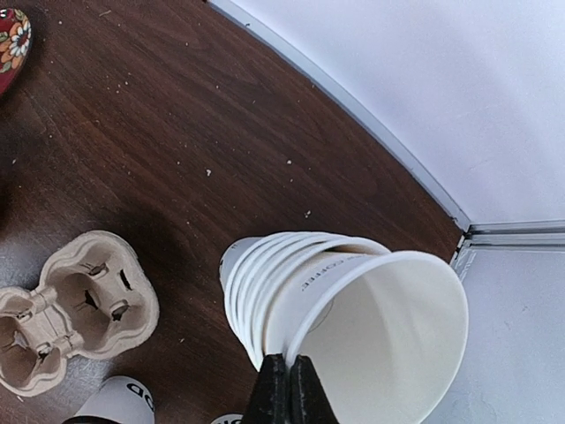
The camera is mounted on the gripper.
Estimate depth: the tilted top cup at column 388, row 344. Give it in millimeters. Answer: 141 millimeters
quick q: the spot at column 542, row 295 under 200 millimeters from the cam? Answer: no
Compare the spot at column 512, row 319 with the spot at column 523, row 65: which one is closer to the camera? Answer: the spot at column 523, row 65
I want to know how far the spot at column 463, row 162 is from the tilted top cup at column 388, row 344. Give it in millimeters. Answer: 290 millimeters
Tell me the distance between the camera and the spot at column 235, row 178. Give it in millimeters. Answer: 301 millimeters
